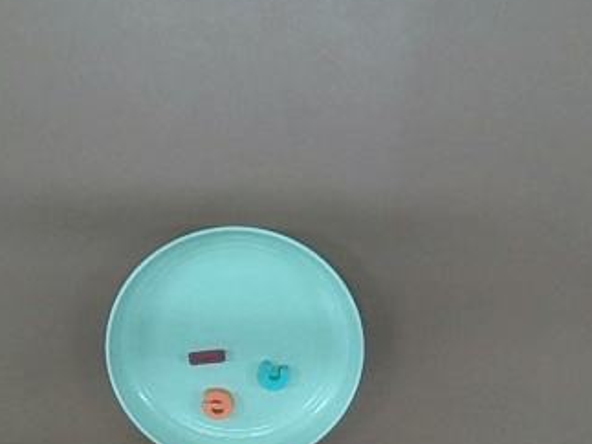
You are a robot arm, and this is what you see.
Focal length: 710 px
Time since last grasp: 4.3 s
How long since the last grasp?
4.3 s
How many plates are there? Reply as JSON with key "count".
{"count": 1}
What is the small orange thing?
It is a small, rounded orange piece that looks like a lowercase letter "e".
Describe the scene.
A round, pale turquoise plate sits on a plain grey-brown surface, near the bottom of the view. Three small items lie on it: a dark maroon bar, an orange piece and a teal piece. The rest of the surface is empty.
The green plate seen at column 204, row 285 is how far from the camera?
54.8cm
